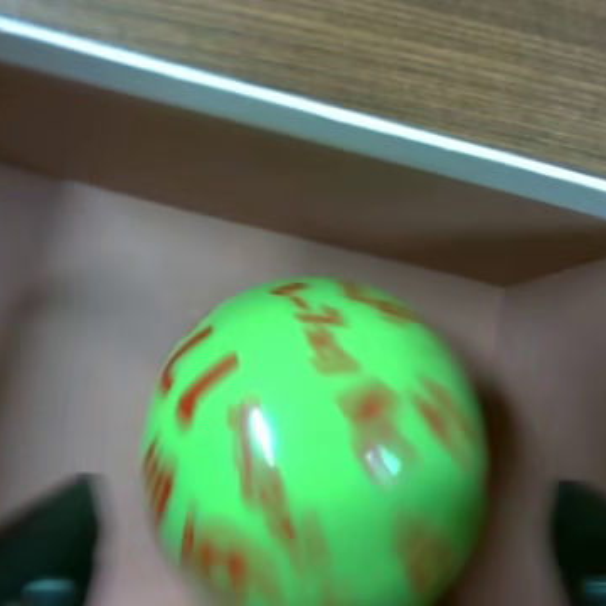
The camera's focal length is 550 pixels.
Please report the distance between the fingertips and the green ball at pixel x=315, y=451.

I estimate 9 mm.

